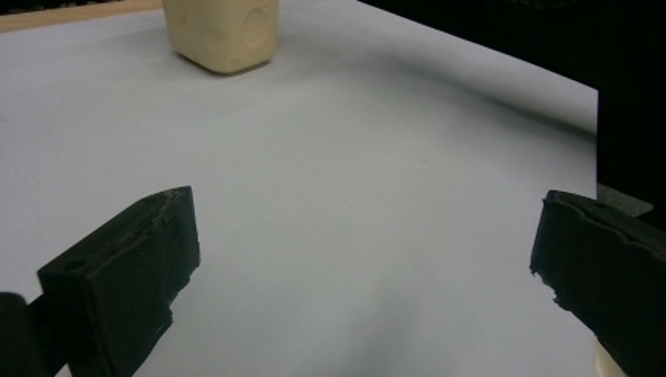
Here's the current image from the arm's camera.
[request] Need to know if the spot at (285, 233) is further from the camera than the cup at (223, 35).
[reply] No.
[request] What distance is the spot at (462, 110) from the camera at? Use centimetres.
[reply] I'd estimate 35.2 centimetres.
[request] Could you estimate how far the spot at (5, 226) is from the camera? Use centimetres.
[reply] Somewhere near 16.8 centimetres.
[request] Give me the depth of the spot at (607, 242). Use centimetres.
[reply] It's about 6.8 centimetres away.
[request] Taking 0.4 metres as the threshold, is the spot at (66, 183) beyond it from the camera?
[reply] No.
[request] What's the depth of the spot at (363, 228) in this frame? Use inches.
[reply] 8.3 inches.
